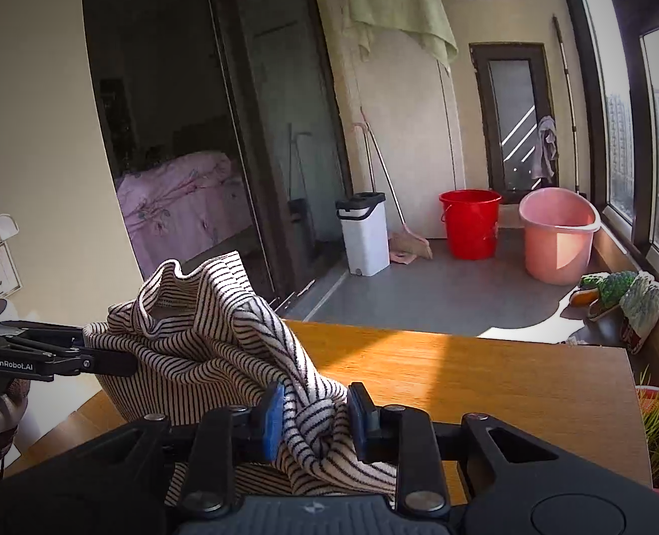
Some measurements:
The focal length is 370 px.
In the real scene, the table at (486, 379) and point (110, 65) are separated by 1.803 meters, point to point.
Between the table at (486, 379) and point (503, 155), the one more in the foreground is the table at (486, 379).
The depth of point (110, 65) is 1.296 meters.
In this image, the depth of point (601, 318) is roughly 1.158 meters.
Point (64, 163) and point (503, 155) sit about 2.127 meters from each other.
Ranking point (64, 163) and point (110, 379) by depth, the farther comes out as point (64, 163).
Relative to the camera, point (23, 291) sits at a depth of 0.570 meters.
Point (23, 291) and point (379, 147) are 1.989 meters apart.
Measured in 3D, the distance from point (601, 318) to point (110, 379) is 1.525 meters.
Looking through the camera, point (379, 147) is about 2.169 meters away.
